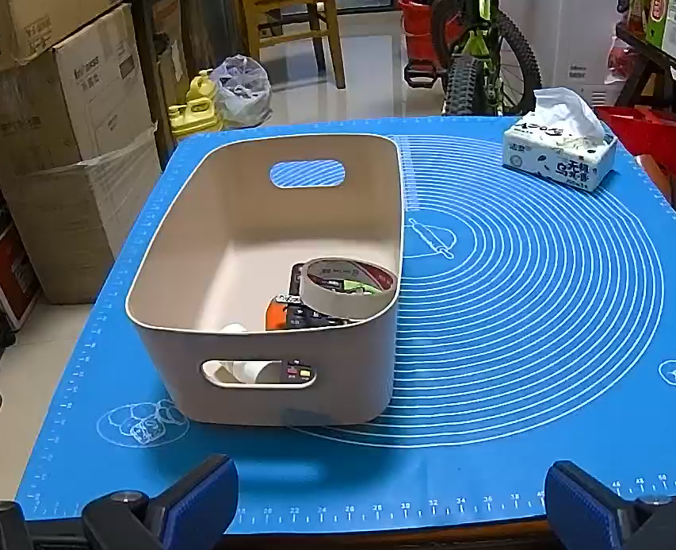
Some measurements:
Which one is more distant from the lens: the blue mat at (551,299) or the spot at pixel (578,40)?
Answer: The spot at pixel (578,40), it's more distant.
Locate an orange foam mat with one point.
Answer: No orange foam mat in view, so I can't say.
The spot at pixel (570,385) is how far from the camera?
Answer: Maybe 18.4 in.
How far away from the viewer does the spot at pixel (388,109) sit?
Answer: Roughly 86.7 in.
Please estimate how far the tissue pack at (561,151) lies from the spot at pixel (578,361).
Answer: approx 13.1 in
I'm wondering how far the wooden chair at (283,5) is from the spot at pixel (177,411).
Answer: approx 80.3 in
